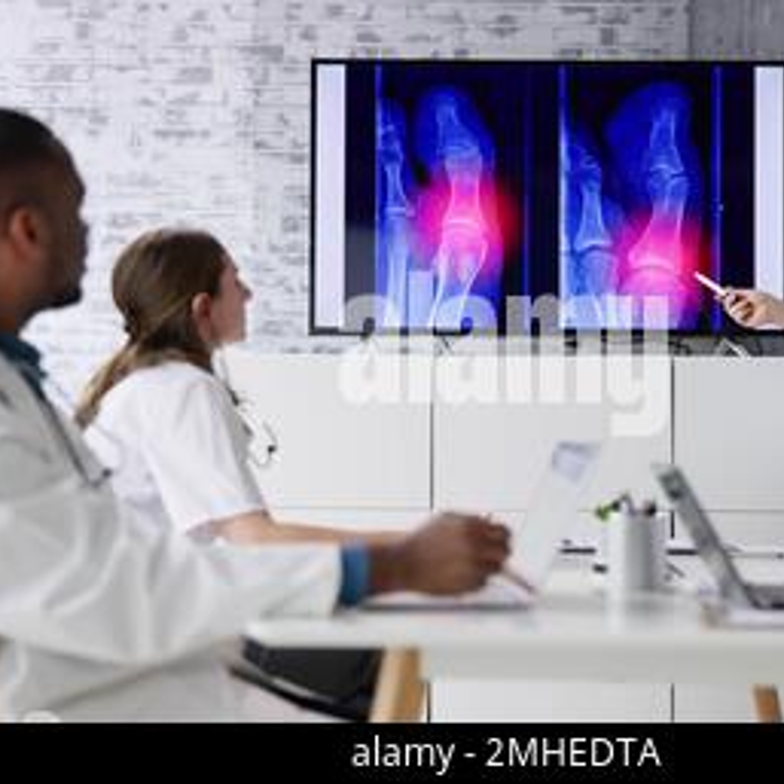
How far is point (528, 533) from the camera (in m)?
1.988
